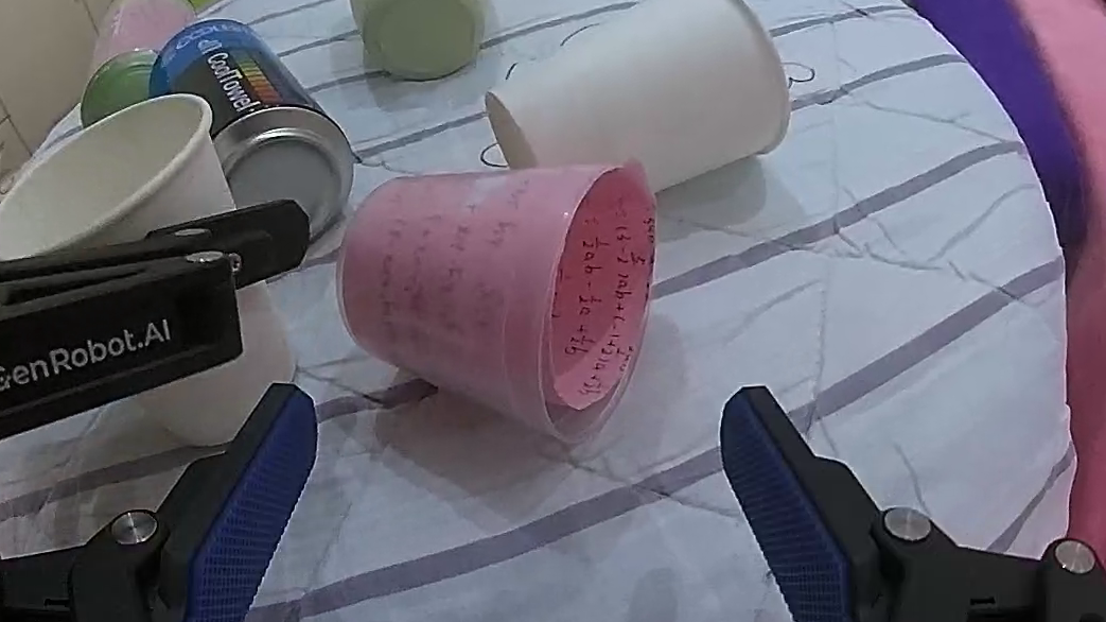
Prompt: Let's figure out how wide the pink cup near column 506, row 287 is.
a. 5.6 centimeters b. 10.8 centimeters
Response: a

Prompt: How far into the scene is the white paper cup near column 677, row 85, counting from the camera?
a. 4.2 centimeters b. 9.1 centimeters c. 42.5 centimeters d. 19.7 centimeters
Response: d

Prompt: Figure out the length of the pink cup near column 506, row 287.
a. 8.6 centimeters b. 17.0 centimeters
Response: a

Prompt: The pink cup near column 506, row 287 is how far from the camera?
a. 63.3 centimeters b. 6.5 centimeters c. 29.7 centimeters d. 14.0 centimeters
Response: d

